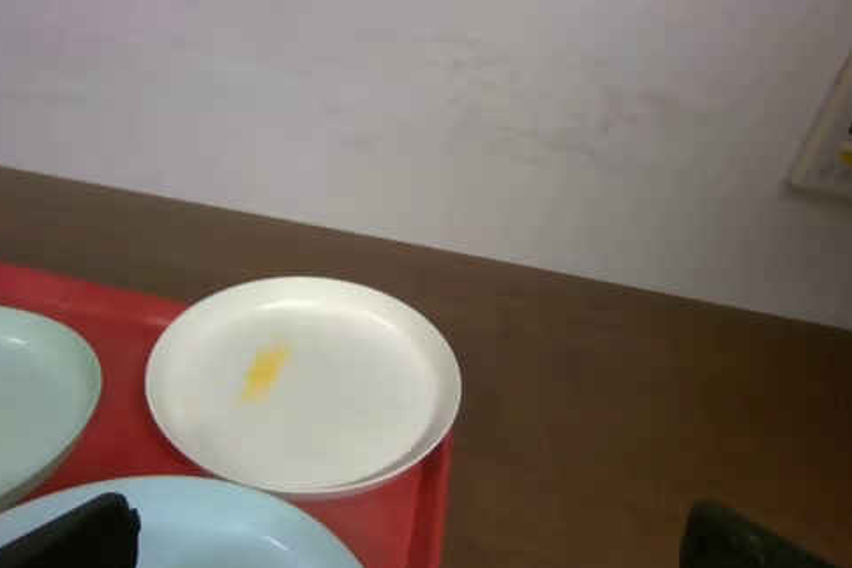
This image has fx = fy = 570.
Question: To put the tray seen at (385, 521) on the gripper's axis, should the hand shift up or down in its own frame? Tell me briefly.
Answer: It's down in the gripper's frame.

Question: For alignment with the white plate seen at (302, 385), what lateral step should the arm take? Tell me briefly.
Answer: 6.7 cm left, more or less.

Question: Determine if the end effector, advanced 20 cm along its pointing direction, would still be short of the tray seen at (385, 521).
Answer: No

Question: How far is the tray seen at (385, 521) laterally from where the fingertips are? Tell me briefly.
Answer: Best guess: 1.2 cm left.

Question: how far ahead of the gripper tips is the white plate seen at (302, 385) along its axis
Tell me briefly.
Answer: Still 23.9 cm.

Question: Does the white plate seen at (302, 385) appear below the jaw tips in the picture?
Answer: No.

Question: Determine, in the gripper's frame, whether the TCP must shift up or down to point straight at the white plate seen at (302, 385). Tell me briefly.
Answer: It's down.

